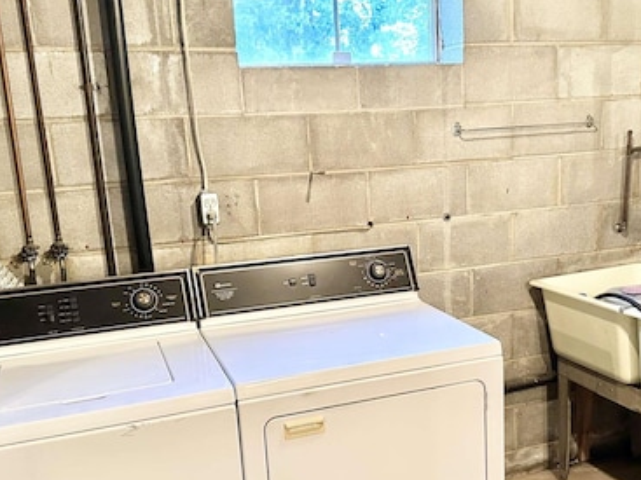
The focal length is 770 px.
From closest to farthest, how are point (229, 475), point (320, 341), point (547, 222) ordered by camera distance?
point (229, 475) → point (320, 341) → point (547, 222)

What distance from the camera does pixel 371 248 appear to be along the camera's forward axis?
8.36 feet

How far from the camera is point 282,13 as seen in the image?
8.95ft

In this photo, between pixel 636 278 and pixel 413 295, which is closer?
pixel 413 295

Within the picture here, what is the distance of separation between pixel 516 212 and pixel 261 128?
1.00 m

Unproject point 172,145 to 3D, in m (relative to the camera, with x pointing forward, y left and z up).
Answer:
(2.46, 0.45, 0.28)

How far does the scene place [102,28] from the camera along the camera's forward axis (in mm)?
2369

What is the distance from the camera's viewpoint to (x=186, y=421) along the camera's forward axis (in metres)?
1.69

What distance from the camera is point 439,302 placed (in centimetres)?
280

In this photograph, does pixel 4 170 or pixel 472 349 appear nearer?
pixel 472 349

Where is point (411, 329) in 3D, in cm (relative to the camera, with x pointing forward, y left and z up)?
(211, -25, -25)

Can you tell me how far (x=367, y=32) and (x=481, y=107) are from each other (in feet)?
1.60

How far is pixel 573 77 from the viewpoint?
9.34 feet

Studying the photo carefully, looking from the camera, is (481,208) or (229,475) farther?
(481,208)

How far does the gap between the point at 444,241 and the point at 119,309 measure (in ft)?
3.82

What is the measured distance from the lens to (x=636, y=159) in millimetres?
2959

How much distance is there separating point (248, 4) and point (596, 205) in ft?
4.85

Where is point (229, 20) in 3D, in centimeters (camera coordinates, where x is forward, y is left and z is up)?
(247, 27, 67)

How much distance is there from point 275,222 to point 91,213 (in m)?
0.56

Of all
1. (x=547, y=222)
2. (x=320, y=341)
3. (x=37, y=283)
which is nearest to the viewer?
(x=320, y=341)

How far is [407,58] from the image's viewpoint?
9.50 feet

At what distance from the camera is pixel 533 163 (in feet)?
9.32

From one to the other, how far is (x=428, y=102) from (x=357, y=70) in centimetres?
28
